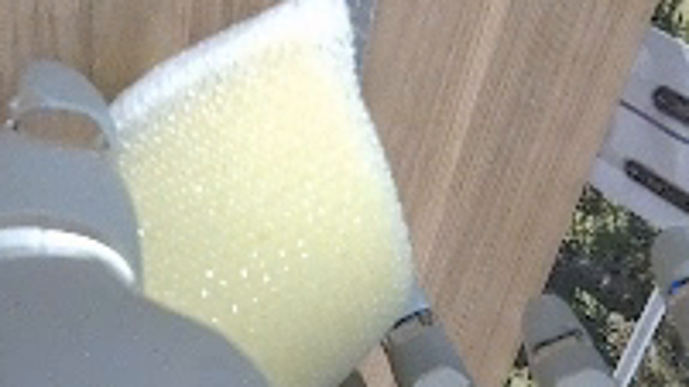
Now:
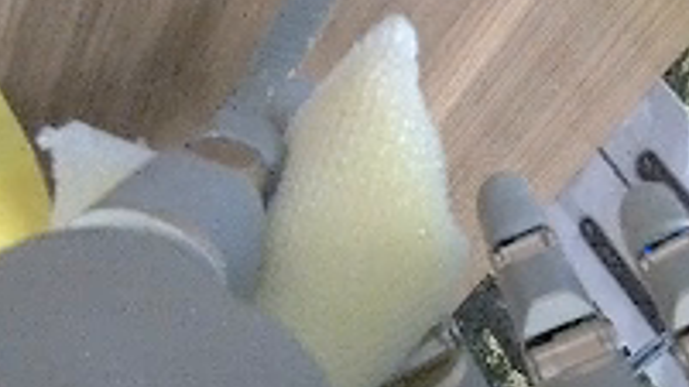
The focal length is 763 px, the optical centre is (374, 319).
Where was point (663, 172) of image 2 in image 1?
[677, 98]
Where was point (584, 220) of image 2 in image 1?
[627, 164]
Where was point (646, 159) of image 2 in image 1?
[659, 93]
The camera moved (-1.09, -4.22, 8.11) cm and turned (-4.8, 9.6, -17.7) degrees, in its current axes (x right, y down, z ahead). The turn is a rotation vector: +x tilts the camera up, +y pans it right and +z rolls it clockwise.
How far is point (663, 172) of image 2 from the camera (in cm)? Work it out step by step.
Match in image 1: (677, 98)
Lens distortion: small, but non-square pixels can throw off triangulation
Depth ≈ 40.5 cm
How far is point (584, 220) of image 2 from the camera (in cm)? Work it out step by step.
Match in image 1: (627, 164)
Lens distortion: small, but non-square pixels can throw off triangulation
Depth ≈ 43.5 cm
